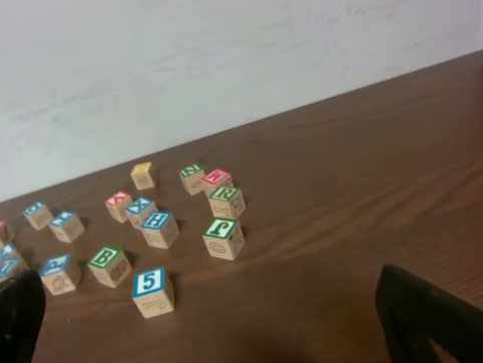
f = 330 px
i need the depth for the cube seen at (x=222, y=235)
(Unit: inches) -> 12.8
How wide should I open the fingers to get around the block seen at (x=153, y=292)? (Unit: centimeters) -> 3.7
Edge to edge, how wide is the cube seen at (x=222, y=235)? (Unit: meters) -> 0.041
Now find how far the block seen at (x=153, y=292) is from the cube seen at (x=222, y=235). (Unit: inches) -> 3.4
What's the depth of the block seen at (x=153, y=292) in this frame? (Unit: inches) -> 11.4
